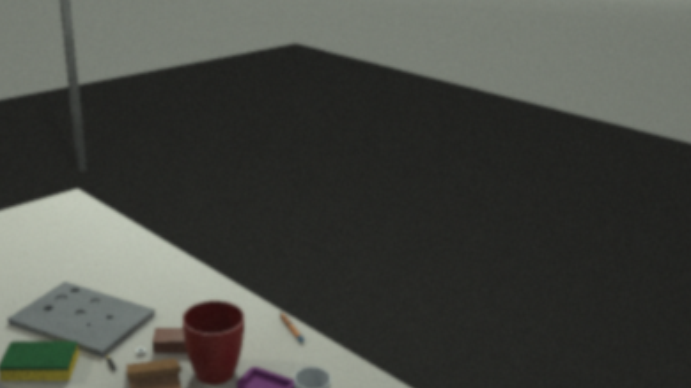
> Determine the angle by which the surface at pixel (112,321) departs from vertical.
Roughly 90 degrees
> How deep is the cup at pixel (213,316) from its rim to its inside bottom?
Roughly 94 millimeters
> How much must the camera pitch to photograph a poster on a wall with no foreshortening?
Roughly 23 degrees
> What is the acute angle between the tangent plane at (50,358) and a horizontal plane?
Roughly 2 degrees
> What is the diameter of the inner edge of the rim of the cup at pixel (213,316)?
Roughly 85 millimeters
